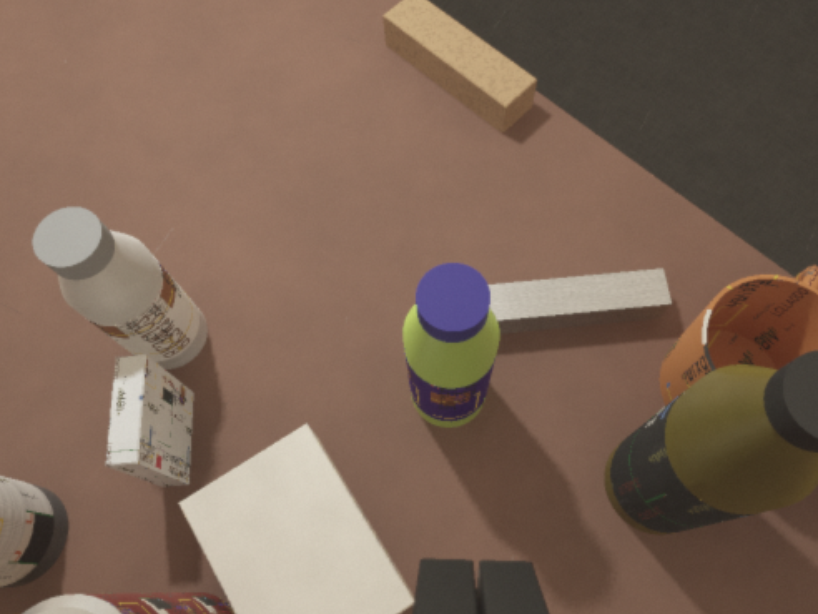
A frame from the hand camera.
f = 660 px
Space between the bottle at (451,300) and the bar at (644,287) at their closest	10mm
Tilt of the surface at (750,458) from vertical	23°
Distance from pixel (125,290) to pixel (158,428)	72mm
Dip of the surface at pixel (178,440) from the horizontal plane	90°
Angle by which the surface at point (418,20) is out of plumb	90°
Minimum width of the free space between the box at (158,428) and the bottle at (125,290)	16mm
